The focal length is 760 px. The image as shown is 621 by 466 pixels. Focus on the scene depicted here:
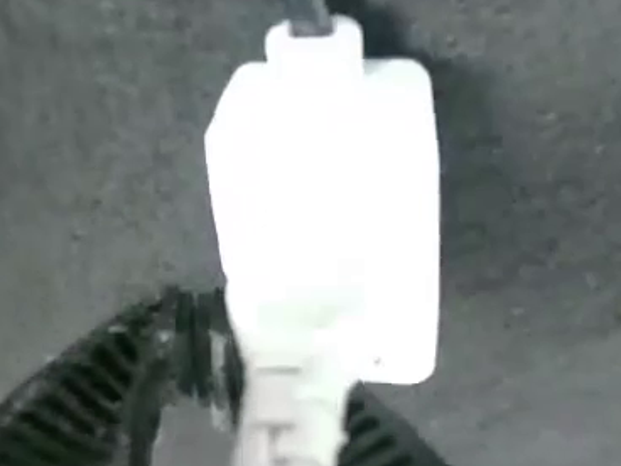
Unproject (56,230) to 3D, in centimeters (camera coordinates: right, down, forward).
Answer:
(-4.6, 0.0, 13.5)

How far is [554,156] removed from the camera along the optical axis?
117 mm

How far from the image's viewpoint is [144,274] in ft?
0.464

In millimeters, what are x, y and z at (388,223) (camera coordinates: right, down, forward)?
(10, -1, 103)

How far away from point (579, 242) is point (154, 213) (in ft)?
0.231

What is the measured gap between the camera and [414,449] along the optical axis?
95 millimetres

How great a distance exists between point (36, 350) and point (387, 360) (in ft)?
0.273

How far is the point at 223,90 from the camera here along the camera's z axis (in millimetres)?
111

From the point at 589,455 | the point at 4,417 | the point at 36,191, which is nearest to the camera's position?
the point at 4,417

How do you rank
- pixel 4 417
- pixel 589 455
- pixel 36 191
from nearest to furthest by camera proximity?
pixel 4 417 < pixel 36 191 < pixel 589 455

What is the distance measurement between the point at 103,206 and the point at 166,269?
0.017 m

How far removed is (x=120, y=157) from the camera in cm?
12.2

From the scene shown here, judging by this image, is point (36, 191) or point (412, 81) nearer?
point (412, 81)

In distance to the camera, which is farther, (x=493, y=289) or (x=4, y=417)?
(x=493, y=289)

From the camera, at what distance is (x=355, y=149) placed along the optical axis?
97 millimetres

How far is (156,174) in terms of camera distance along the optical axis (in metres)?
0.124

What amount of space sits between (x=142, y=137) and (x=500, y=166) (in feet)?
0.181

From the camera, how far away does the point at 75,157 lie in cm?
12.2

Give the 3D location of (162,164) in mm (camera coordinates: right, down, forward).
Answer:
(-24, -11, 122)

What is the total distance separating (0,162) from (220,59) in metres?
0.044

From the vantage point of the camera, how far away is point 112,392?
4.08 inches

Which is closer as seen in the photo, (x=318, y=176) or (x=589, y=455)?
(x=318, y=176)
